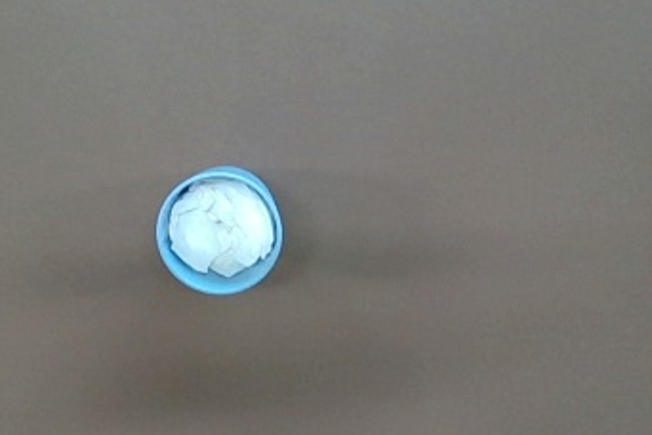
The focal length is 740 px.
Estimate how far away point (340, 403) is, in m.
0.61
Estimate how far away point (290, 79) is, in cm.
53.6
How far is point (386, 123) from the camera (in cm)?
54.5
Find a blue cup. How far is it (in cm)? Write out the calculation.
Location: (208, 283)
Endpoints: (219, 166), (219, 294)
Span in the image = 294 - 166 = 128 px
Real span ≈ 8.2 cm
Distance = focal length × real span / span in the image = 740 × 8.2 / 128 = 47.4 cm
